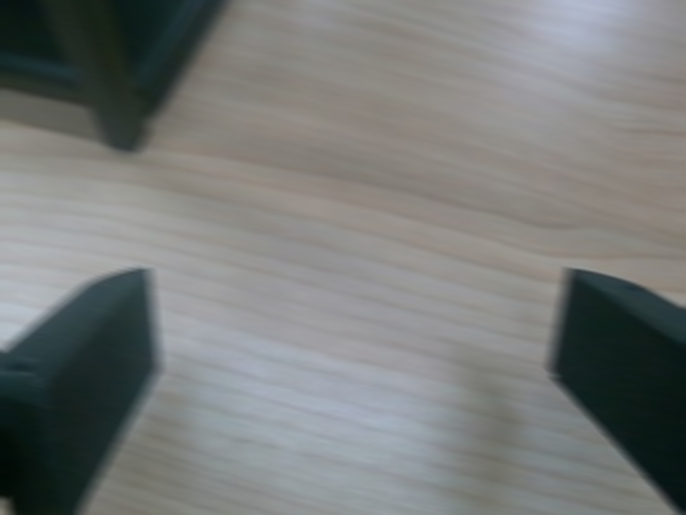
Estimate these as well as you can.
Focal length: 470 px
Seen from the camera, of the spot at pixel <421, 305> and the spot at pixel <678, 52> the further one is the spot at pixel <678, 52>.
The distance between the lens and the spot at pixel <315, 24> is 14.1 centimeters.
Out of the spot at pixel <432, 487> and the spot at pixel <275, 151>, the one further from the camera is the spot at pixel <275, 151>.
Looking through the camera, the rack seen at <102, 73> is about 8.8 centimeters away.
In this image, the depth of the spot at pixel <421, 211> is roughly 11.0 centimeters.
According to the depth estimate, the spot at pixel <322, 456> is 8.1 centimeters from the camera.
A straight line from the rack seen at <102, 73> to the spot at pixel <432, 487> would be 9.9 centimeters long.
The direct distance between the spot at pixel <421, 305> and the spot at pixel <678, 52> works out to 12.8 centimeters.
